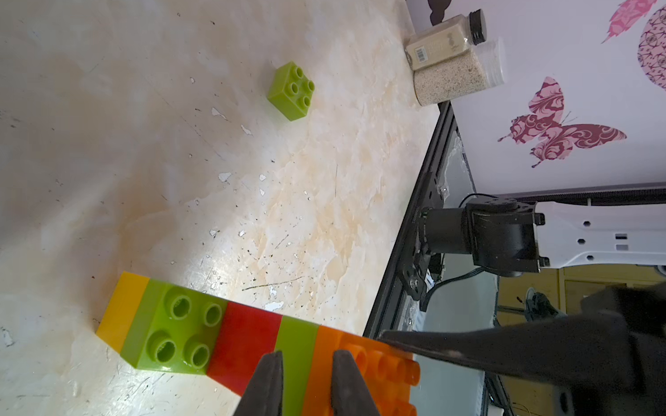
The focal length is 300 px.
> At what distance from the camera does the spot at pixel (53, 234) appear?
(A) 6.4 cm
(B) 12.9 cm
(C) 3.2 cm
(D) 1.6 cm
B
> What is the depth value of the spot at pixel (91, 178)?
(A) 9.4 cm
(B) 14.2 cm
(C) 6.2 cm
B
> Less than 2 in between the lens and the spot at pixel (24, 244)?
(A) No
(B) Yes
A
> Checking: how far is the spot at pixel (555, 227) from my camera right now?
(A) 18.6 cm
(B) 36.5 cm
B
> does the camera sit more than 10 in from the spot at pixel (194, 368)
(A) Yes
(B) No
B
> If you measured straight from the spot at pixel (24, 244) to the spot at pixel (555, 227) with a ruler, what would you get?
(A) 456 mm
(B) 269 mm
A
